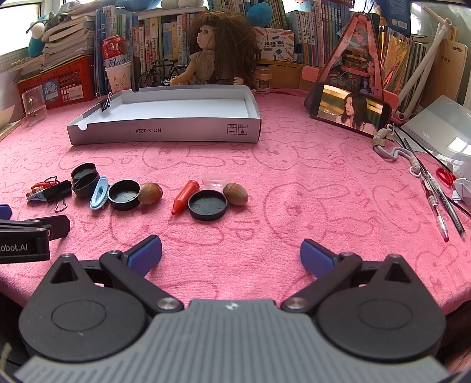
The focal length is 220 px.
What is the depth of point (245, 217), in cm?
18.7
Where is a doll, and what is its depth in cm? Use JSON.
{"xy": [223, 43], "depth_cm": 41.3}
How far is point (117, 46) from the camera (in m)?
0.432
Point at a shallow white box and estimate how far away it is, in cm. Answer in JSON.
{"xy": [174, 102], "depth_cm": 43.8}
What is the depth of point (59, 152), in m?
0.270
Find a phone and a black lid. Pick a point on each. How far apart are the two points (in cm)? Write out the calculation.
Phone: at (357, 112), depth ≈ 36.4 cm
Black lid: at (206, 205), depth ≈ 19.3 cm
Difference in the image plane ≈ 31.3 cm
Depth difference = 36.4 − 19.3 = 17.1 cm
Total distance = √(difference in the image plane² + depth difference²) = √(31.3² + 17.1²) = 35.7 cm
